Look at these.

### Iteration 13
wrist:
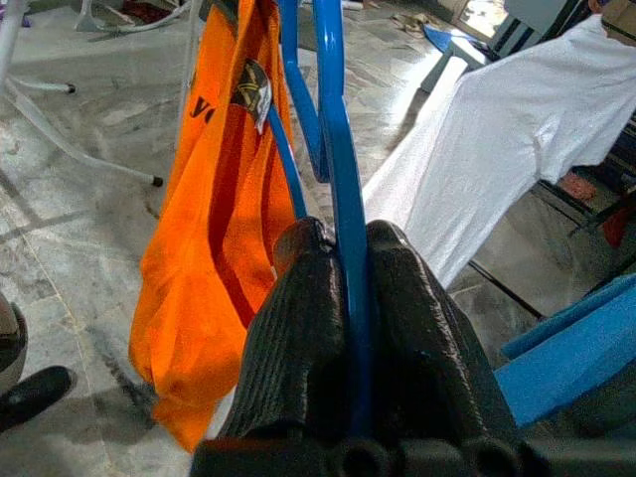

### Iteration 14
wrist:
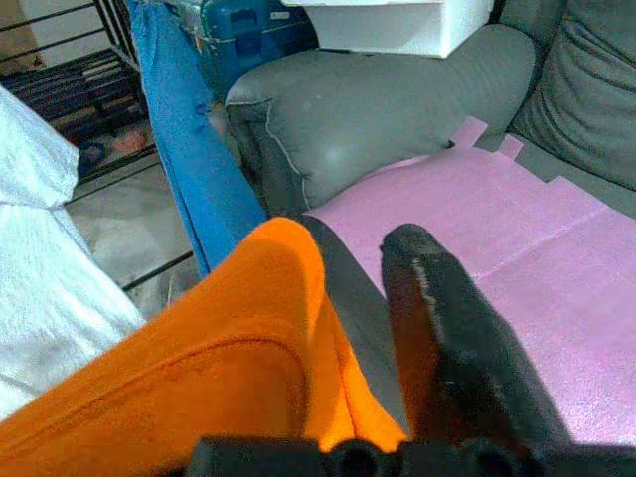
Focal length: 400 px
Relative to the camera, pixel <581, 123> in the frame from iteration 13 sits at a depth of 68 cm.

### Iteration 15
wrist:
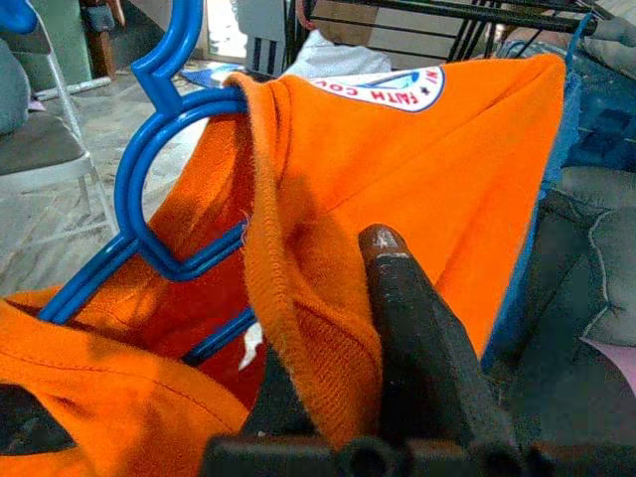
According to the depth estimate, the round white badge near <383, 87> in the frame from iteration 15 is 14 cm from the camera.
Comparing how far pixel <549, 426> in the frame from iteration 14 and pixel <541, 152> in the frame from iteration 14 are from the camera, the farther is pixel <541, 152> in the frame from iteration 14.
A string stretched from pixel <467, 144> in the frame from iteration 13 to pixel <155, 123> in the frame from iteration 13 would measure 99 cm.
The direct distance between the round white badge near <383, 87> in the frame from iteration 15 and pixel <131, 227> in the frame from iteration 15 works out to 10 cm.
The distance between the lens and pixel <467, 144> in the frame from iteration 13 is 69 cm.
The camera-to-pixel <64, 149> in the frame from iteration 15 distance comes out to 93 cm.
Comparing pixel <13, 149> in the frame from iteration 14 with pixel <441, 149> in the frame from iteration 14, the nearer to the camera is pixel <13, 149> in the frame from iteration 14.
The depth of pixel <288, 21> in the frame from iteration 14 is 92 cm.
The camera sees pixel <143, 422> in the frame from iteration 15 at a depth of 15 cm.
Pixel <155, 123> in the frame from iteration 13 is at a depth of 126 cm.
